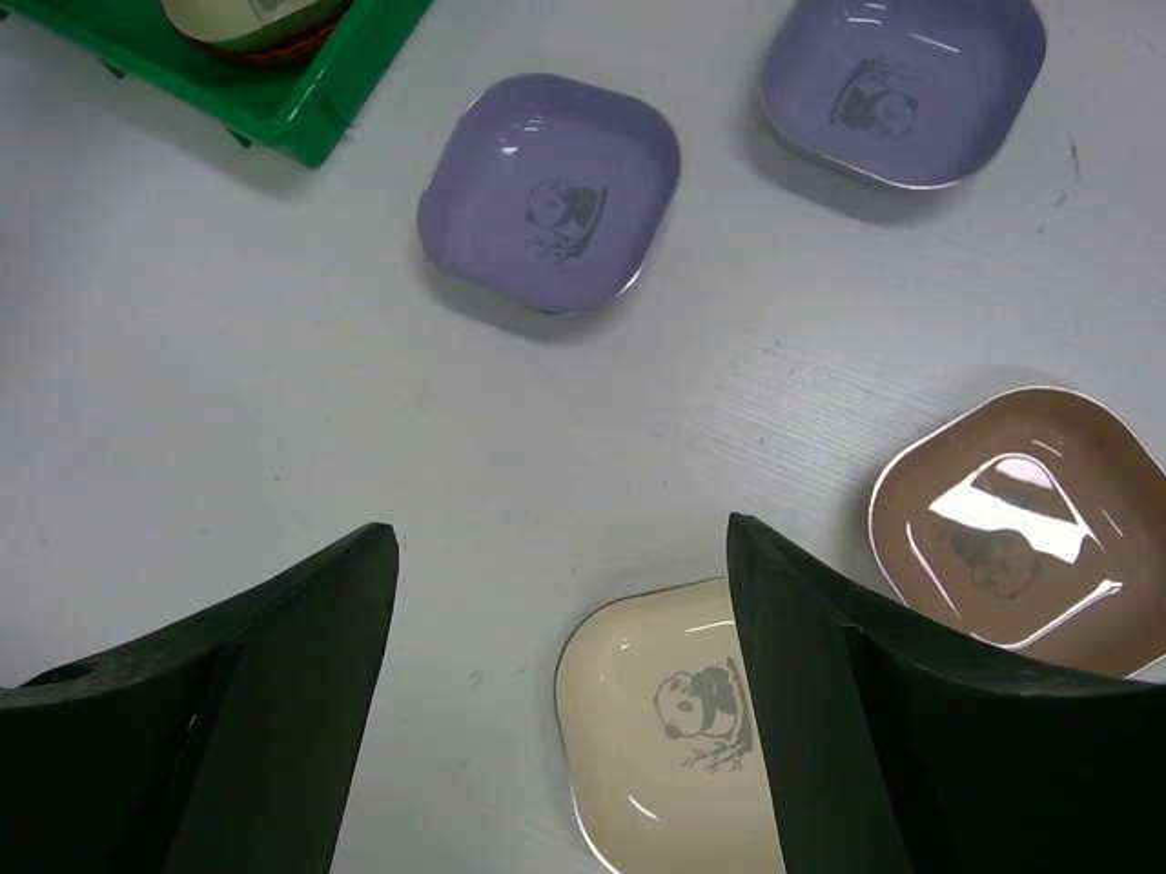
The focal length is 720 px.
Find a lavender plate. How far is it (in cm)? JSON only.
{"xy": [549, 192], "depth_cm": 45.5}
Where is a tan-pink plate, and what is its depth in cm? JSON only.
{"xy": [1017, 523], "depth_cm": 38.1}
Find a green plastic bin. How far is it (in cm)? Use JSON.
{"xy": [297, 110], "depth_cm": 42.4}
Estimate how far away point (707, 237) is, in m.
0.438
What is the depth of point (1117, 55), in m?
0.427
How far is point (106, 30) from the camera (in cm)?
53.0
